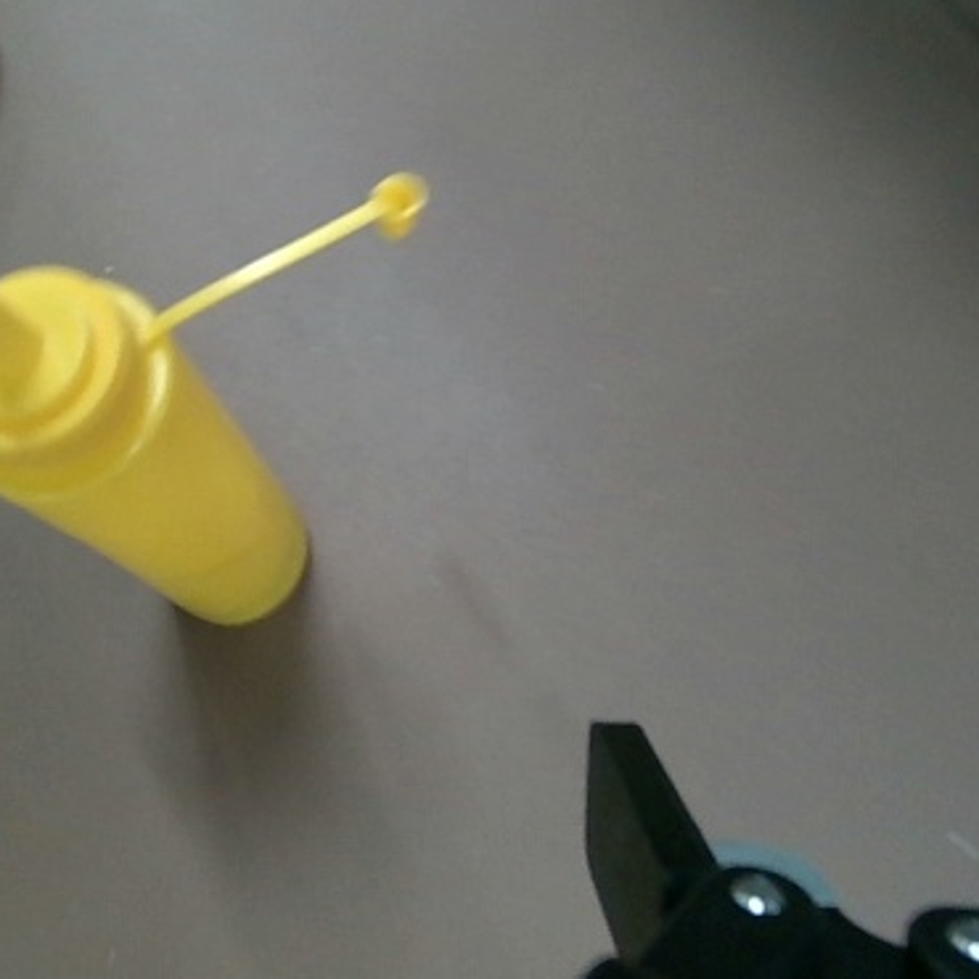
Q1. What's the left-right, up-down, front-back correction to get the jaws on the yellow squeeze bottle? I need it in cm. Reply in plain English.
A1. The end effector reaches the yellow squeeze bottle with its fingertips after moving 4cm left, 5cm up and 3cm forward.

